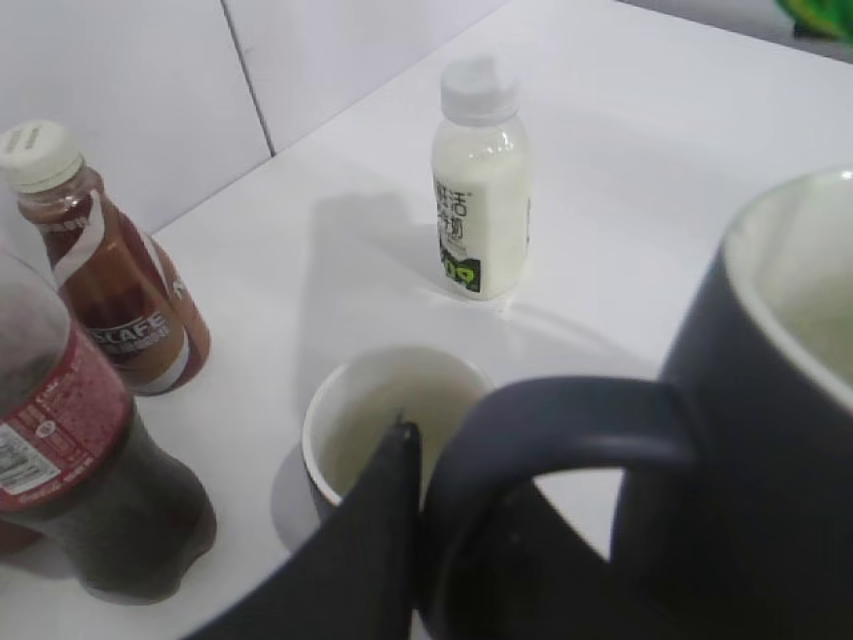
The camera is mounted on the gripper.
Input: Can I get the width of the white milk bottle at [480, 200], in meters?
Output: 0.052 m
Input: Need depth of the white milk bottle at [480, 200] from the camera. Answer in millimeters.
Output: 350 mm
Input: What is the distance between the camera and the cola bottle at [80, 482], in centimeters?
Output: 22.6 cm
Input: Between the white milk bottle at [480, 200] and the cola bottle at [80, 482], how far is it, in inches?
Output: 8.8 in
